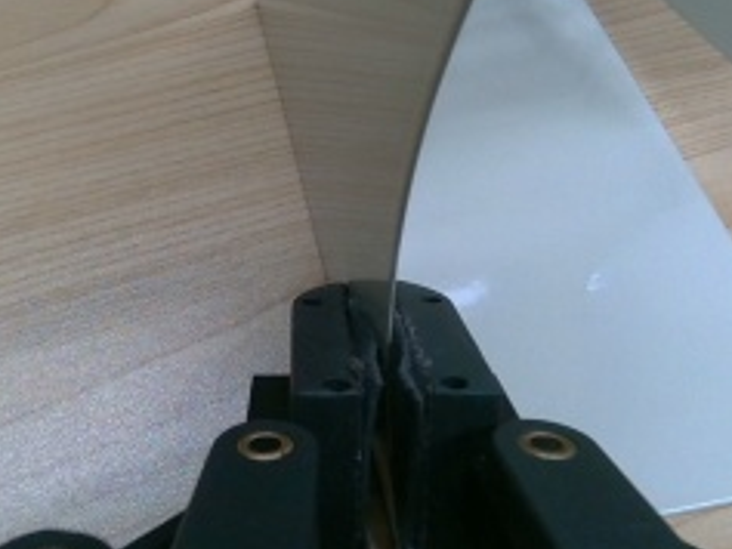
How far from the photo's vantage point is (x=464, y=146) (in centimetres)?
14.9

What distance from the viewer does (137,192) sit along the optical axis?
0.128 m

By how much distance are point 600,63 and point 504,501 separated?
0.452ft

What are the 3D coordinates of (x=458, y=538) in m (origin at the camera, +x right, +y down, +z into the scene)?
(0.010, 0.030, 0.077)

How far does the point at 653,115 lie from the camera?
0.544 feet

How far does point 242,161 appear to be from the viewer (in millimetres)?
138

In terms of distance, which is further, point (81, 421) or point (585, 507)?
point (81, 421)

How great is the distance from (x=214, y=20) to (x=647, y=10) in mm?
116

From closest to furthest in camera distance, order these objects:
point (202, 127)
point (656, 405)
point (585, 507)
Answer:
point (585, 507)
point (656, 405)
point (202, 127)

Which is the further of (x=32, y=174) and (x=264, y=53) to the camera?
(x=264, y=53)

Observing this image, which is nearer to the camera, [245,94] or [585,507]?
[585,507]

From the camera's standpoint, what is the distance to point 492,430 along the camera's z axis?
0.076 metres

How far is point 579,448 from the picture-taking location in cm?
7.1

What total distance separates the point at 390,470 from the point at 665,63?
5.54 inches

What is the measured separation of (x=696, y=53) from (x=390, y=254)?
0.139 m

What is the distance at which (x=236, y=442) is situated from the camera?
6.9 cm

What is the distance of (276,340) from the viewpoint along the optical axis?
4.53 inches

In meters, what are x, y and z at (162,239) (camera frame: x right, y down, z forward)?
(-0.039, -0.007, 0.123)

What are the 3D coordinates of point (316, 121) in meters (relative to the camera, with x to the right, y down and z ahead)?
(-0.008, -0.024, 0.107)

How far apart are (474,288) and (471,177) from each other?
28mm

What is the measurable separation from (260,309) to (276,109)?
0.052m

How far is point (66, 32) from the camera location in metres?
0.150

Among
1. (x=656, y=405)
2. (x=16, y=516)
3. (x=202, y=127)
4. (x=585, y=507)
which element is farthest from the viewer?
(x=202, y=127)
